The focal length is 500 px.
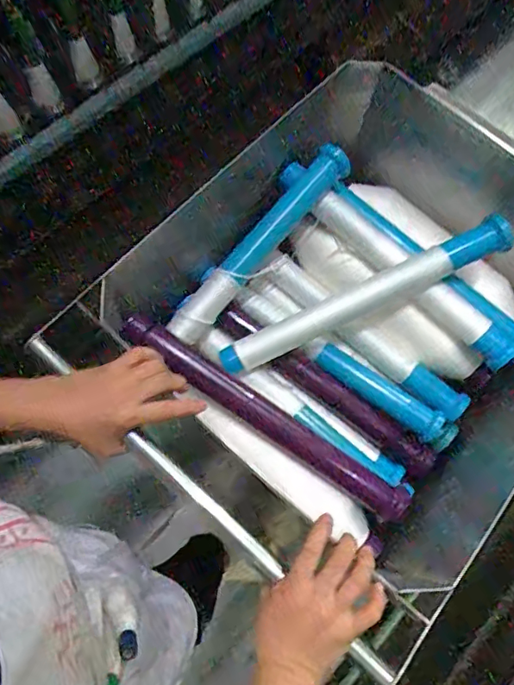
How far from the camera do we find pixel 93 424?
0.50 meters

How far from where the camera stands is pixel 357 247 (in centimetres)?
81.6

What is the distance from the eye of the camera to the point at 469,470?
0.75 metres

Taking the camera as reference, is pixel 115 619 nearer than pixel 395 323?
Yes

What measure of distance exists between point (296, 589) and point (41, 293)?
371 mm

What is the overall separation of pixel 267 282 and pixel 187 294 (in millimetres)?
162

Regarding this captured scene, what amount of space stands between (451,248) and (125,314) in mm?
456

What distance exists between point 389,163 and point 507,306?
1.014 ft

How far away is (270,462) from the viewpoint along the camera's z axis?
0.67m

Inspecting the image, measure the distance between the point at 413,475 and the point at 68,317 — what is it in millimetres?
540

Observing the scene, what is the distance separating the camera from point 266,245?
744 millimetres

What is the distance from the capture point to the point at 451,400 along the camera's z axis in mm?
784

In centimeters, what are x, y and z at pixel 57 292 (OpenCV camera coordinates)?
(-19.7, -5.0, 49.7)

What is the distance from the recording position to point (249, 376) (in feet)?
2.46

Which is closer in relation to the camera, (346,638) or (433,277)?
(346,638)

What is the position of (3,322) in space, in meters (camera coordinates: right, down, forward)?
(-0.258, -0.021, 0.514)

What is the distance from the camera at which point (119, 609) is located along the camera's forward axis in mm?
558

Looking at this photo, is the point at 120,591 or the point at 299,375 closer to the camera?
the point at 120,591

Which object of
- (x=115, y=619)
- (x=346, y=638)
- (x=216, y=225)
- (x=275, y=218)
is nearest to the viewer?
(x=346, y=638)

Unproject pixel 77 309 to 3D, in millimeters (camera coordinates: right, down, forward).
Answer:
(-188, -35, 526)

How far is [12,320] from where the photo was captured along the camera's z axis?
1.681 feet

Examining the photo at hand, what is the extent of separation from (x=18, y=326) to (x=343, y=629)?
431 millimetres

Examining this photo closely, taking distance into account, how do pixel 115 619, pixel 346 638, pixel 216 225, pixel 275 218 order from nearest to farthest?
pixel 346 638 → pixel 115 619 → pixel 216 225 → pixel 275 218
